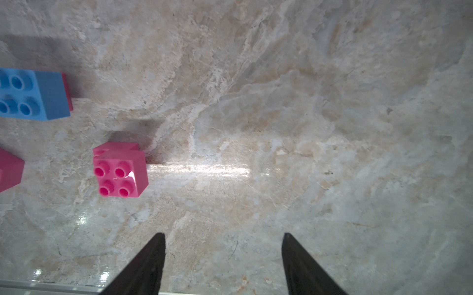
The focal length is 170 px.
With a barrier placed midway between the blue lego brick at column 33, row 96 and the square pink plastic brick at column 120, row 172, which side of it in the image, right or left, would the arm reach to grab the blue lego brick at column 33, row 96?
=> left
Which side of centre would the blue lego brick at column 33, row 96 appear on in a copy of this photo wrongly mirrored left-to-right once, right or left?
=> right
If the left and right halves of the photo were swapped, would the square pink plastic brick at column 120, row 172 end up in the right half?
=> yes
